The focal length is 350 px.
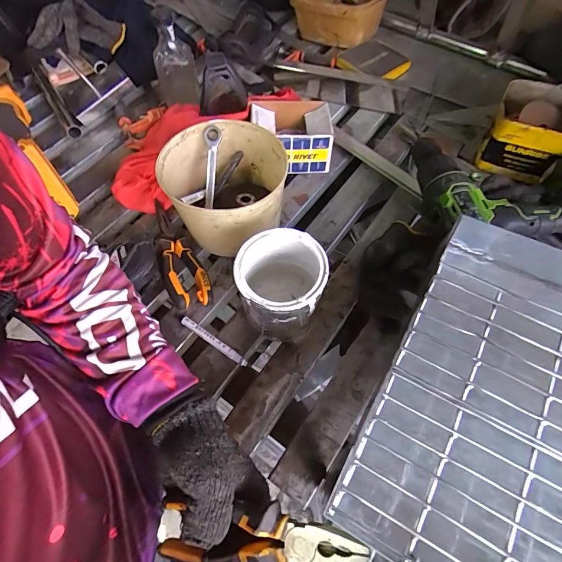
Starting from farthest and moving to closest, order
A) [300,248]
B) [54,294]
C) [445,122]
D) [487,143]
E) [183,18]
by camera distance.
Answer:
[183,18], [445,122], [487,143], [300,248], [54,294]

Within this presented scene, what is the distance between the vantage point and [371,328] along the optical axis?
1.467 ft

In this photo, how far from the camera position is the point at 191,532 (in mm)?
266

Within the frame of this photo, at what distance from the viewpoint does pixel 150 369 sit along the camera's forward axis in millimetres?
322

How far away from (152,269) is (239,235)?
12.3 cm

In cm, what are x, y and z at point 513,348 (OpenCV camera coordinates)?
(19.0, 5.5, 28.4)

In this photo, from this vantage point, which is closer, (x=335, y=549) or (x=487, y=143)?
(x=335, y=549)

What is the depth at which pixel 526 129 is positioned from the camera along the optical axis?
0.47 metres

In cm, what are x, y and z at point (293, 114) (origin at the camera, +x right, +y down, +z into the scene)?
(2.1, -27.3, 57.1)

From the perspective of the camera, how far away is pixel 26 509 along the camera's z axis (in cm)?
23.1

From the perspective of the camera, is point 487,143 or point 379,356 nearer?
point 379,356

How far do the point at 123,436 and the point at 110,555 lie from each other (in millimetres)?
110

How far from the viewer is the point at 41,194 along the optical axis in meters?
0.29

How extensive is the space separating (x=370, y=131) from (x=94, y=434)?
2.007 feet

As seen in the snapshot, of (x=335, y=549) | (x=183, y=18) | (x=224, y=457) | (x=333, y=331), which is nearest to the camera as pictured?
(x=335, y=549)

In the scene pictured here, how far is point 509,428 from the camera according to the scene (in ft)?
0.85

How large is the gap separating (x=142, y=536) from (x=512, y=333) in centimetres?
40.3

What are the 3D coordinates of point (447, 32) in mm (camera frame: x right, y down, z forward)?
(313, -467, 654)

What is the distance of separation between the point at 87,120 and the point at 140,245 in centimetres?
36.8

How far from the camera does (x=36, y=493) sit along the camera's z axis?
0.781 feet

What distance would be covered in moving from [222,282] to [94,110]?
1.511ft

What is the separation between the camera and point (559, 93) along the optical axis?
0.51 metres
